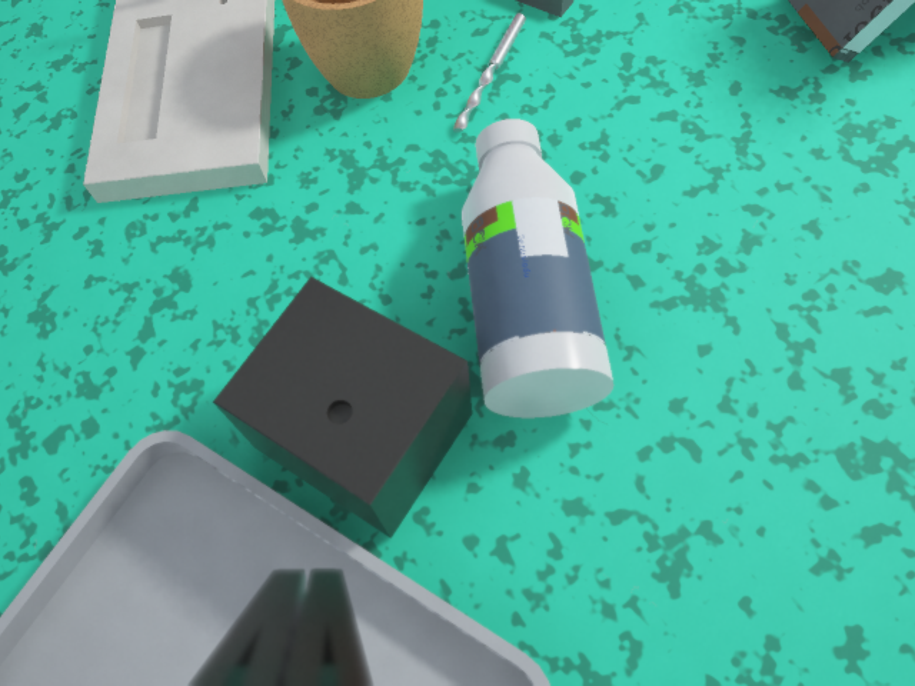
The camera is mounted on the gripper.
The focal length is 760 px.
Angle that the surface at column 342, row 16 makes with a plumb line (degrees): 1
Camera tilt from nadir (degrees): 26
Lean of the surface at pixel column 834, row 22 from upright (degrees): 34
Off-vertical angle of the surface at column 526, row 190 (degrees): 85
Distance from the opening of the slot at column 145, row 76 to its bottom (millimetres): 7
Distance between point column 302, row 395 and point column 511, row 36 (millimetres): 255
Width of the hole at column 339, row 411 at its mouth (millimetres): 10
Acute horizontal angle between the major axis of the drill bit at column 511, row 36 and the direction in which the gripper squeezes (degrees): 63
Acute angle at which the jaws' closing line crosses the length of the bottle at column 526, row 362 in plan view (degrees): 88
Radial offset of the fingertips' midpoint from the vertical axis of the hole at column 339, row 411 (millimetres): 91
